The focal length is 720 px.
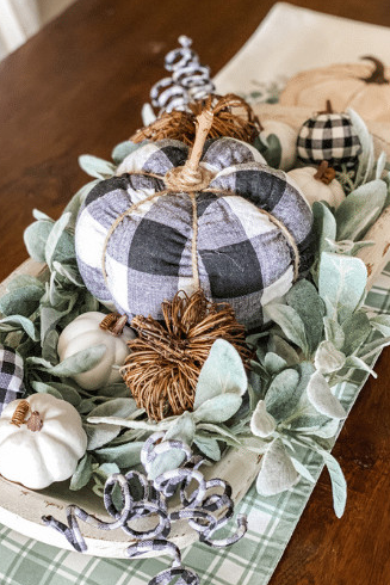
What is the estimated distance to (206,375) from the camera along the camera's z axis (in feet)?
1.56

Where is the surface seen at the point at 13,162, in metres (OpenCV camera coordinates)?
(-0.21, -0.15, 0.82)

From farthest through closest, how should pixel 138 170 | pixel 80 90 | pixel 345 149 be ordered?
1. pixel 80 90
2. pixel 345 149
3. pixel 138 170

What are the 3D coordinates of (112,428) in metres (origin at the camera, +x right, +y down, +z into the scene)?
(-0.06, 0.09, 0.50)

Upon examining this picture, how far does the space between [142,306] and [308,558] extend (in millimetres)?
210

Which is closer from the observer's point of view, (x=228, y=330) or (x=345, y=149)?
(x=228, y=330)

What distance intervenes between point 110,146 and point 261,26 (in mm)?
327

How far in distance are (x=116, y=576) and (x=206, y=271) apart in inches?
8.6

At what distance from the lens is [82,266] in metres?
0.56

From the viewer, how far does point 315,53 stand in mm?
978

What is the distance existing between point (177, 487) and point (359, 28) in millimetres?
771

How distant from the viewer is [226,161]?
57 centimetres

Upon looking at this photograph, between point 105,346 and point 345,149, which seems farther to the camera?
point 345,149

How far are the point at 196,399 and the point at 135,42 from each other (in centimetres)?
66

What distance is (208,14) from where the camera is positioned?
3.40 ft

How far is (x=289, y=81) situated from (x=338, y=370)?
54cm

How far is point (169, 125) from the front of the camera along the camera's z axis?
636mm

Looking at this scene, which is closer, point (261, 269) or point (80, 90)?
point (261, 269)

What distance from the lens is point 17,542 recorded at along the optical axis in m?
0.52

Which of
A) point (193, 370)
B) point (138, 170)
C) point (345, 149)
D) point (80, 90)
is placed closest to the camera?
point (193, 370)

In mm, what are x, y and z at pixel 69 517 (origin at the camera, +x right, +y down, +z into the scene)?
(-77, 138, 443)

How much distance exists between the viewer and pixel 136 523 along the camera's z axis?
453 millimetres

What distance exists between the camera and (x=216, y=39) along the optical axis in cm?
100
